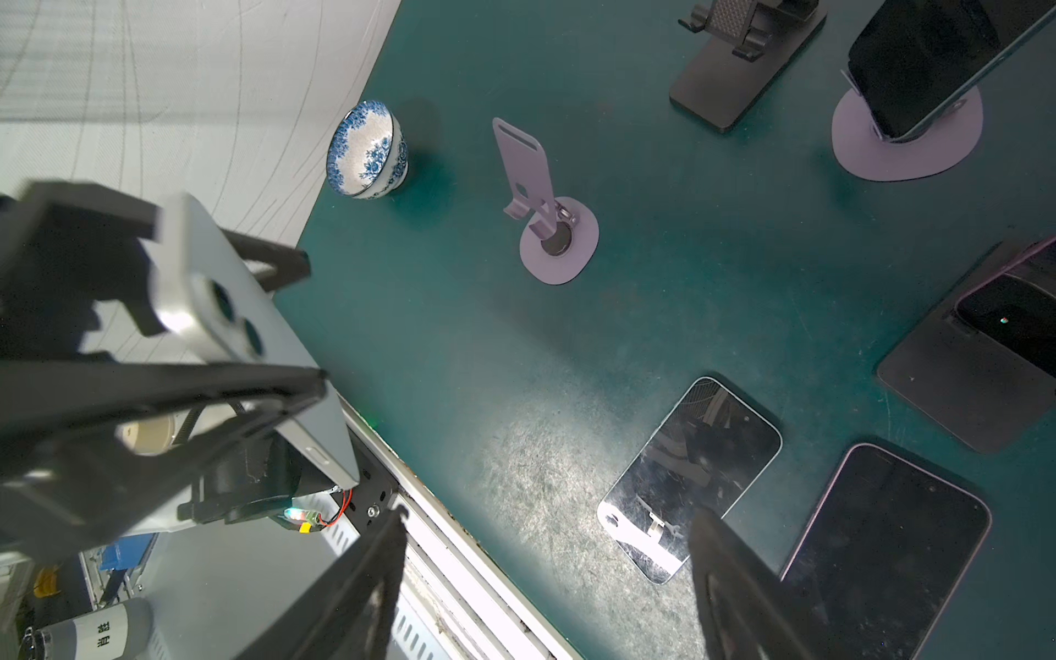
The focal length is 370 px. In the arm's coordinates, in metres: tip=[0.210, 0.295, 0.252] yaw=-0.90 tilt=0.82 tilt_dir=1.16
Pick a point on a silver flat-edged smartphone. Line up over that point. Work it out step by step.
Silver flat-edged smartphone: pixel (197, 257)
Going straight down, the gripper lands at: (673, 450)
Offset right in the image: about -0.107 m
Offset up in the image: about 0.075 m
Image right, in the arm's axes = (cos(yaw), sin(yaw)) = (cos(-0.90), sin(-0.90)) = (0.622, -0.783)
Image up, in the arm's axes = (-sin(yaw), cos(yaw)) = (0.783, 0.622)
Move = offset right * image right + offset up * image up = -0.107 * (0.622, -0.783) + 0.075 * (0.783, 0.622) = (-0.008, 0.130) m
Goal = tip + move = (0.210, 0.295) + (-0.008, 0.130) = (0.202, 0.425) m
Length of the move = sqrt((-0.008)^2 + 0.130^2) = 0.130 m
Lined up before moving (within 0.02 m)? 0.130 >= 0.02, so no
